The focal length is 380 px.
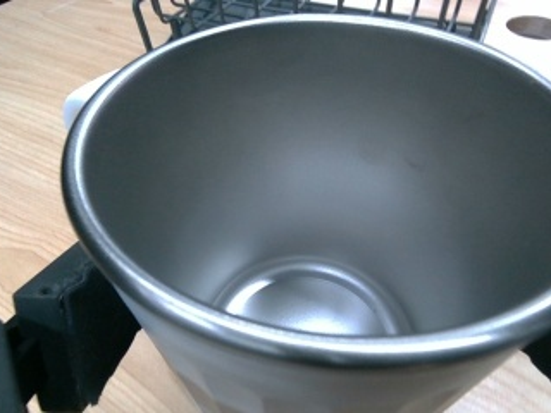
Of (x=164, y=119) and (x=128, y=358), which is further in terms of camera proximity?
(x=128, y=358)

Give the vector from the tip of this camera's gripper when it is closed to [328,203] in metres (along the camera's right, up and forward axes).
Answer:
(0.006, 0.007, 0.007)

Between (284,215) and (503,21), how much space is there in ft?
1.14

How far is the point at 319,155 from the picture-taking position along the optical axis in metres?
0.11

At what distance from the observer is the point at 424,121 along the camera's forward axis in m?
0.09

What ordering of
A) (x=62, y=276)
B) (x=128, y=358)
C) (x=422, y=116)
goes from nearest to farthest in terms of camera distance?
(x=62, y=276)
(x=422, y=116)
(x=128, y=358)

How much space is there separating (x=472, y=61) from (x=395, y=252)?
5.7 cm

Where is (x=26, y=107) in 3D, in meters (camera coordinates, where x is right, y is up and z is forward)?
(-0.197, 0.079, 0.299)

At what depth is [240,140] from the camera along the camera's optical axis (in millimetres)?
101

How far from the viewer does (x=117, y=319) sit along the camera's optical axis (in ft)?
0.26

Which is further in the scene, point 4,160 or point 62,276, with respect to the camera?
point 4,160

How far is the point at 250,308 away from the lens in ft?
0.41

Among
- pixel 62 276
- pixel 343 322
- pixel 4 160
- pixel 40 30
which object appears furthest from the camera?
pixel 40 30

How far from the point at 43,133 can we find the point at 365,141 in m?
0.26

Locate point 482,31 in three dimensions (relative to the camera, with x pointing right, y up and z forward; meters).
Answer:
(0.124, 0.104, 0.219)

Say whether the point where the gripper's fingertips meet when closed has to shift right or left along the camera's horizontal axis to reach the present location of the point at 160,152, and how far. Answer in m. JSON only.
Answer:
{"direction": "left", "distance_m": 0.038}

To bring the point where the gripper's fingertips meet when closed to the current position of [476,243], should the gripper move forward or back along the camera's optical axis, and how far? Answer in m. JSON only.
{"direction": "back", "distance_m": 0.025}

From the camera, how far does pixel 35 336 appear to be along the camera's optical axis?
0.07 metres

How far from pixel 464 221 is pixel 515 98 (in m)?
0.03

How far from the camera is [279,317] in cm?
12.2

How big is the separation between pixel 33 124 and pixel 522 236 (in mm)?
320

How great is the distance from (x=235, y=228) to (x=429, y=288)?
5.9cm

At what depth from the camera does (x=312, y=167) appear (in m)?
0.11

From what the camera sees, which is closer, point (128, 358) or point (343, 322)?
point (343, 322)

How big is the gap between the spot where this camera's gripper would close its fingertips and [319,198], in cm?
1.1

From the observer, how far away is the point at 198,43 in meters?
0.09

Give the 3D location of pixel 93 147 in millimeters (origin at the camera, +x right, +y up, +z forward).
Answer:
(-32, 10, 66)
